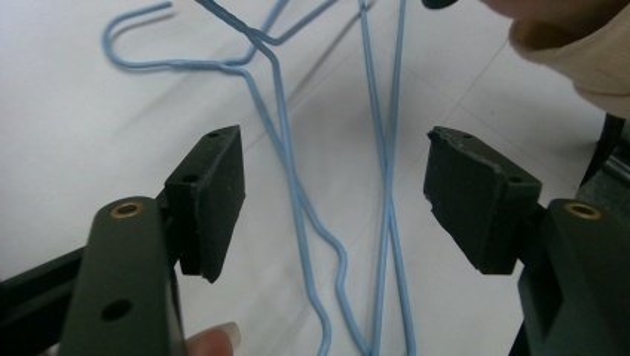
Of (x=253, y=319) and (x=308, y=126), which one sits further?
(x=308, y=126)

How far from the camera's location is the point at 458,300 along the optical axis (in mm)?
195

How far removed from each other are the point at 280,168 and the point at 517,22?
162 millimetres

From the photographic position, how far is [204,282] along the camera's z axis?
179 millimetres

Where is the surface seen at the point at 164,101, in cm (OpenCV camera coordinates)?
(-10.3, -5.2, 21.9)

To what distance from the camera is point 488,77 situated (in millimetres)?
271

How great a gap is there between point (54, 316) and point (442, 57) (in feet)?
0.966

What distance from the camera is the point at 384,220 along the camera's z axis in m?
0.208

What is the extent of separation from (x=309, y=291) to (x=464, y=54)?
0.237 m

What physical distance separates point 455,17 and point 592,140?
0.156 meters

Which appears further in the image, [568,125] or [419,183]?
[568,125]

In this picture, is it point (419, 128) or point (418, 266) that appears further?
point (419, 128)

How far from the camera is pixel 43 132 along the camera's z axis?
0.198 meters

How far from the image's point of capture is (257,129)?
8.70 inches

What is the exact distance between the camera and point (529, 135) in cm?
25.3

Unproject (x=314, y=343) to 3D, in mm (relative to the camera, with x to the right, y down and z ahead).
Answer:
(0, 90, 175)

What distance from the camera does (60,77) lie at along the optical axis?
0.215 meters

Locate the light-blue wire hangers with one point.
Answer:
[387, 186]
